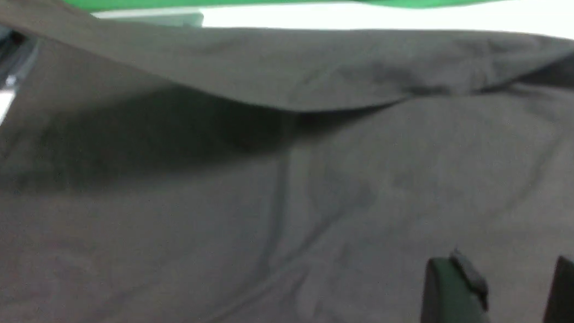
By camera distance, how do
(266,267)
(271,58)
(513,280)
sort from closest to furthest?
(513,280), (266,267), (271,58)

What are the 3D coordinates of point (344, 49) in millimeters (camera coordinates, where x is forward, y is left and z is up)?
(504, -58, 114)

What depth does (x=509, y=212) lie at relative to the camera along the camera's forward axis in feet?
1.207

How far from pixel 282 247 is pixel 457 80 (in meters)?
0.222

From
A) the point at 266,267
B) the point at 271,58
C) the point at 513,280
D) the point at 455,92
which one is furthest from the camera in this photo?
the point at 271,58

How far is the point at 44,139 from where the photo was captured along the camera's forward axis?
1.711ft

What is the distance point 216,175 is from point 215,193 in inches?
0.75

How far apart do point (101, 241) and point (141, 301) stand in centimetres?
7.1

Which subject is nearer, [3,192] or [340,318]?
[340,318]

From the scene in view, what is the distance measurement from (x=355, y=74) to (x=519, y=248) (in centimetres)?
22.2

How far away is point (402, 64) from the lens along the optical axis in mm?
474

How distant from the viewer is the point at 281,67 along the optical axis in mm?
507

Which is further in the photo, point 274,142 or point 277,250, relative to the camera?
point 274,142

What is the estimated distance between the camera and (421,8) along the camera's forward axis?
51.4cm

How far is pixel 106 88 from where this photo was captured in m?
0.544

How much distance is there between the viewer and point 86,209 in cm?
45.8

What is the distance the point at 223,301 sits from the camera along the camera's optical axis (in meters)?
0.380

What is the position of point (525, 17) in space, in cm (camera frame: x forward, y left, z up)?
(47.5, -23.3, 14.1)

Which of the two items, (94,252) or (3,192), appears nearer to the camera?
(94,252)

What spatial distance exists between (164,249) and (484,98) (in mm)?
305

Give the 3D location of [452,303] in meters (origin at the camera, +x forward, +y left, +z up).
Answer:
(0.088, -0.030, -0.026)

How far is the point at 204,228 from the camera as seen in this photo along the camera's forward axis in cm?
41.9

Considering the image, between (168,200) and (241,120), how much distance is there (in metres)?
0.101
